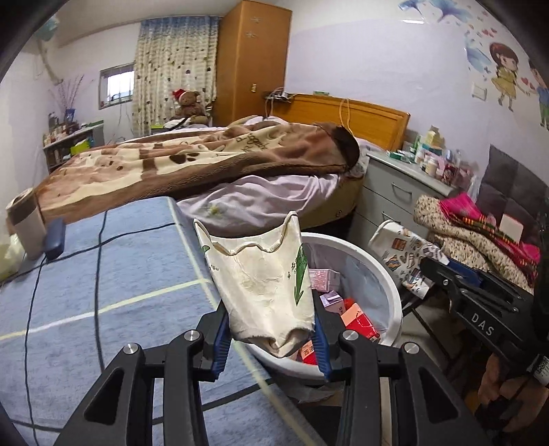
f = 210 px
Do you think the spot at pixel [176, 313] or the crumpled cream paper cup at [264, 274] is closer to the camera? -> The crumpled cream paper cup at [264, 274] is the nearer one.
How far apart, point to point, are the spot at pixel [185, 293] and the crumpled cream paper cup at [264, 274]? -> ~173 mm
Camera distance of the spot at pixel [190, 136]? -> The camera is 1311 mm from the spot at pixel [190, 136].
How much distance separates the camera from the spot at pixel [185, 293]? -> Looks like 245 mm.
